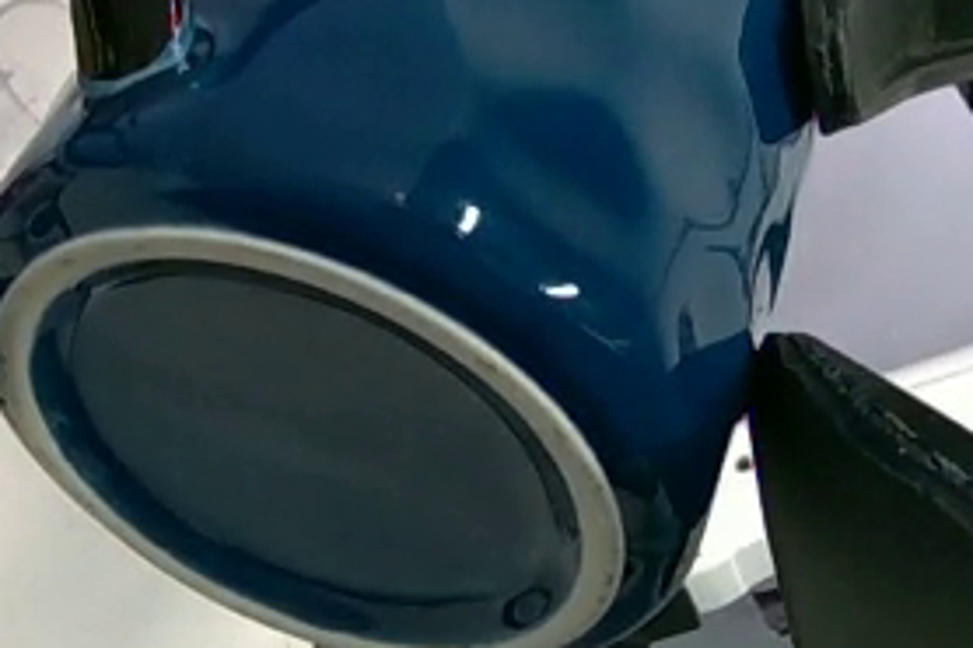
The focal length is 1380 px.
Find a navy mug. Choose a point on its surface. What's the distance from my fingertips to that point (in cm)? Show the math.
Where the fingertips would meet: at (353, 354), depth: about 14.9 cm
Navy mug: at (379, 260), depth: about 11.3 cm
Forward = object depth - fingertip depth = 11.3 - 14.9 = -3.6 cm
Right of the fingertips: about 0.4 cm
Down from the fingertips: about -1.2 cm
Total distance = sqrt(forward^2 + right^2 + down^2) = sqrt((-3.6)^2 + 0.4^2 + (-1.2)^2) = 3.8 cm
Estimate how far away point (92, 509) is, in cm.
15.0
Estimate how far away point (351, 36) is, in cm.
12.4
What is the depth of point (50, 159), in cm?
12.5
